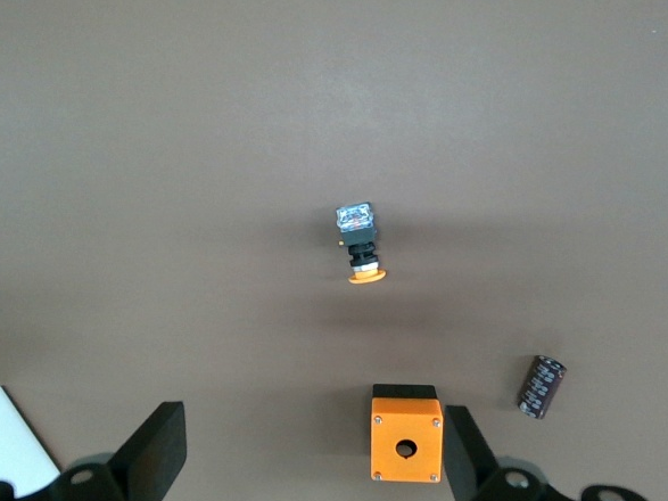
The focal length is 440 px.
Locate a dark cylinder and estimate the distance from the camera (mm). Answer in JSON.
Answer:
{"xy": [542, 386], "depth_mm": 457}

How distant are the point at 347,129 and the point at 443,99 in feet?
0.325

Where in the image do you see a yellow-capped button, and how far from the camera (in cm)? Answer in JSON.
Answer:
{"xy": [360, 248], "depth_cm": 44.6}

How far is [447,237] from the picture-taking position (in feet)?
1.510

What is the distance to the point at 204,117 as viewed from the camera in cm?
46.2

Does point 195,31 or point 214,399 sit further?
point 214,399

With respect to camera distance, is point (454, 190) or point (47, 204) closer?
point (454, 190)

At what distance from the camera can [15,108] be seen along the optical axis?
18.92 inches

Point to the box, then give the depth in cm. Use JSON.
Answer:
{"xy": [406, 440], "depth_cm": 45.2}

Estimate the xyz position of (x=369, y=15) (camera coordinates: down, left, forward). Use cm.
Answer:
(-22.8, -3.4, 42.6)

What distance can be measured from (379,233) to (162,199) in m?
0.239

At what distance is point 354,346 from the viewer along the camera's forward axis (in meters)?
0.495

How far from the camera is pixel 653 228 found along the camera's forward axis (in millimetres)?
437

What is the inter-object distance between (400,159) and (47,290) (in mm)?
432

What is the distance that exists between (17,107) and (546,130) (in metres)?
0.553

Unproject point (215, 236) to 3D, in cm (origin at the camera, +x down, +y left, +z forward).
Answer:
(-1.5, 12.9, 48.6)

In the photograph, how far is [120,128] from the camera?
47.3 centimetres

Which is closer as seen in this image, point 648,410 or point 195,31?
point 195,31

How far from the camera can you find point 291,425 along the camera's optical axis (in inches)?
20.58

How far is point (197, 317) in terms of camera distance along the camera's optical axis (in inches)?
19.96
